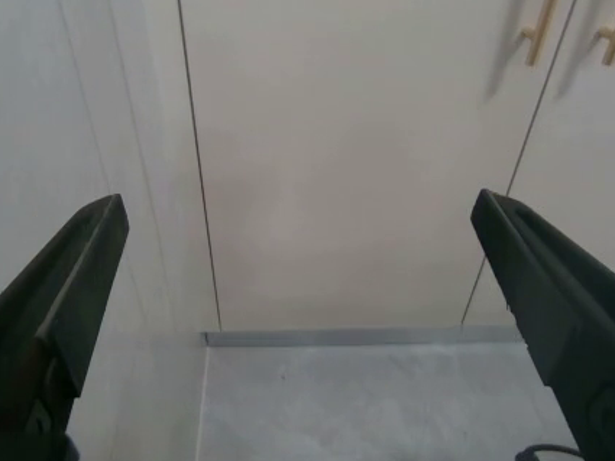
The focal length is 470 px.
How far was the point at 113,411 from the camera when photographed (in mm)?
377

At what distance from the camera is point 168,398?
0.549 metres

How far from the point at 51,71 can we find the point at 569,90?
0.540 metres

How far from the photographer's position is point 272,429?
0.740 meters

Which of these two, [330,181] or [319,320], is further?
[319,320]

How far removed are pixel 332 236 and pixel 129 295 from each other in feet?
1.038

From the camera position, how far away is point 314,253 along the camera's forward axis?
67.3 centimetres

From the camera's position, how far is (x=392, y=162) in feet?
1.938

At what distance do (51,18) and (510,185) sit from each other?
561 millimetres

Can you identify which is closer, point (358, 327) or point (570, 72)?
point (570, 72)

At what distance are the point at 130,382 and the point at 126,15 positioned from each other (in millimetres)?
321

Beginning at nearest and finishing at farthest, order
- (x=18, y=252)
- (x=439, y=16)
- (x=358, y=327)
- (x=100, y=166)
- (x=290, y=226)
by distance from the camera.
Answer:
1. (x=18, y=252)
2. (x=100, y=166)
3. (x=439, y=16)
4. (x=290, y=226)
5. (x=358, y=327)

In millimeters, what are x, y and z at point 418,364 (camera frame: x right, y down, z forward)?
(193, 236, 844)

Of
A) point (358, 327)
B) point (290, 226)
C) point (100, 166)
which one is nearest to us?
point (100, 166)

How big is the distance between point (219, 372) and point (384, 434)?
0.290 meters

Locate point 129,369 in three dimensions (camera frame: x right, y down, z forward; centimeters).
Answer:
(-16.1, 12.5, 41.3)

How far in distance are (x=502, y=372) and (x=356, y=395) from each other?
0.852ft

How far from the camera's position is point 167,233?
533mm

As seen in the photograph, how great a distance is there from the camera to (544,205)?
659mm

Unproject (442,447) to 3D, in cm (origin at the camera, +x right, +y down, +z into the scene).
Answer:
(20.7, 33.7, 74.8)

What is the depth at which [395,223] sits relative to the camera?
0.654 meters

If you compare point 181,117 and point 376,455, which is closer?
point 181,117

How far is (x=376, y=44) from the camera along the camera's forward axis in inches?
19.48
